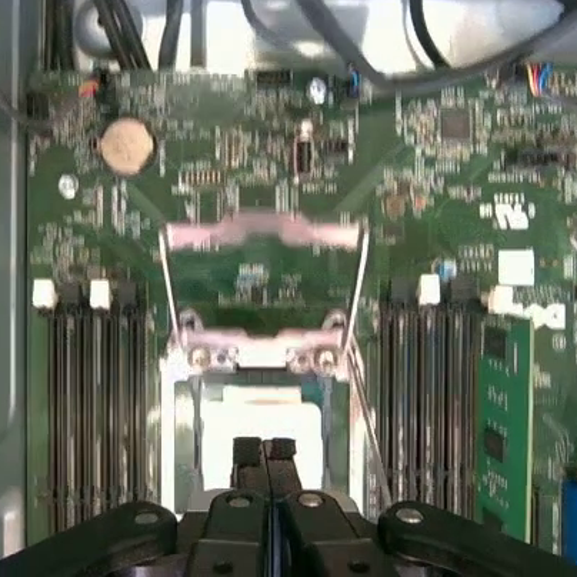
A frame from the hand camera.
Measured in 3D, the distance from the round silver coin battery located at (129,147) to the green printed circuit board located at (247,154) is 4.4 cm.
The round silver coin battery located at (129,147) measures 2.1 cm across.
The depth at the round silver coin battery located at (129,147) is 21.0 cm.
Seen from the camera, the green printed circuit board located at (247,154) lies at a depth of 21.4 cm.
